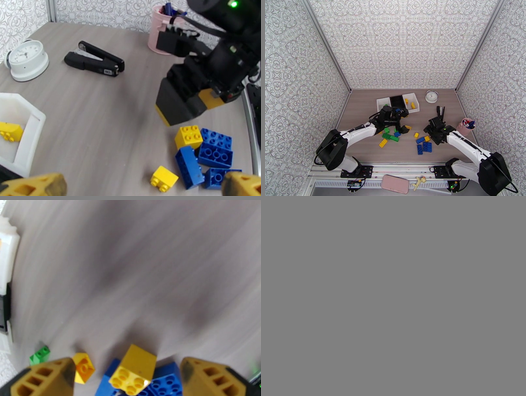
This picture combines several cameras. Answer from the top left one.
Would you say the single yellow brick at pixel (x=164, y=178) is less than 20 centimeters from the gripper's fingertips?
Yes
